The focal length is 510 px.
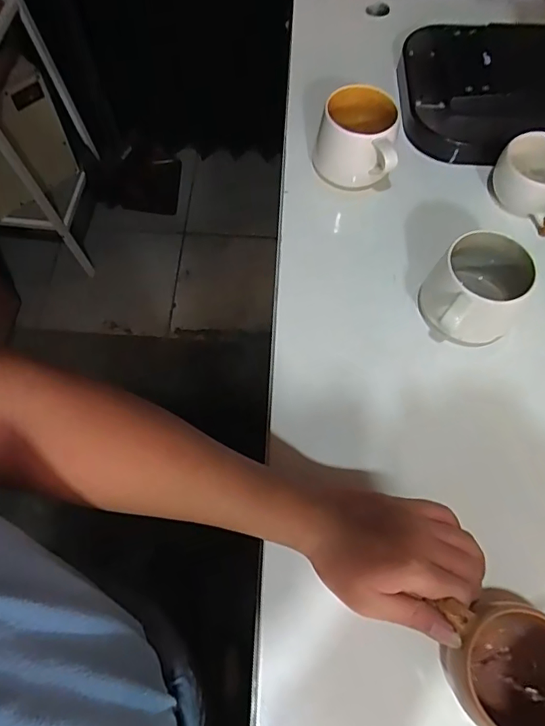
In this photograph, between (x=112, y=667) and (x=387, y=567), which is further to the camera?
(x=387, y=567)

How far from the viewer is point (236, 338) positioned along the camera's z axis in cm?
154.4

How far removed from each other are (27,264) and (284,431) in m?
1.536

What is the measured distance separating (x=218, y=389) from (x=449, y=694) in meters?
1.231

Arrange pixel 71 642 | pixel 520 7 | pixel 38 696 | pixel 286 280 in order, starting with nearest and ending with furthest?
pixel 38 696 → pixel 71 642 → pixel 286 280 → pixel 520 7

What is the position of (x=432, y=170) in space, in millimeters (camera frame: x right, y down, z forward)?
(189, -227, 601)

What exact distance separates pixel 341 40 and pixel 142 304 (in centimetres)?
116.4

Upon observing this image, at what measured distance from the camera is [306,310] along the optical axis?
0.515 metres

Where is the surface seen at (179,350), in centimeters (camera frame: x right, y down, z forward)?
(-28.3, -3.7, 154.8)

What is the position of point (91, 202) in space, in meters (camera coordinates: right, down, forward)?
(-0.600, -0.531, 1.685)

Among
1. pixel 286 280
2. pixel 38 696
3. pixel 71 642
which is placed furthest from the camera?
pixel 286 280

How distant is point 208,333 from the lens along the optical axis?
1.555 m

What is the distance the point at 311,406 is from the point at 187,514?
165 millimetres

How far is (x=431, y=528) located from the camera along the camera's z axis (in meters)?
0.381

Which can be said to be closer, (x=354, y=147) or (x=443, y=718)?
(x=443, y=718)

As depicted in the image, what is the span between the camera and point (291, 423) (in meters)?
0.461

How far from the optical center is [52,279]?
1.710m

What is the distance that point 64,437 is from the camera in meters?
0.306

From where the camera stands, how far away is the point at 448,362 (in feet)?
1.608

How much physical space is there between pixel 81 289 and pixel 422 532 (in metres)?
1.596

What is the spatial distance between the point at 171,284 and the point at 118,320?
215 mm

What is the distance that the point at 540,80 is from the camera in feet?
1.864

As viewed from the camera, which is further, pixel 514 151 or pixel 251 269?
pixel 251 269
